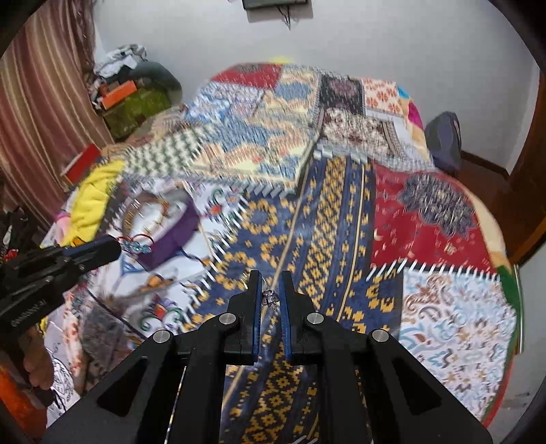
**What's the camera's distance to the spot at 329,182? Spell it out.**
Twenty-four centimetres

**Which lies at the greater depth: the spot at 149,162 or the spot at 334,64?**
The spot at 334,64

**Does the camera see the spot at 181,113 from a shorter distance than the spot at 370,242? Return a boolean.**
False

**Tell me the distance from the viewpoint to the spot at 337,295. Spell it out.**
Seventeen centimetres

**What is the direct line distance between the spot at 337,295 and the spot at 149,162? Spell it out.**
Thirty-five centimetres

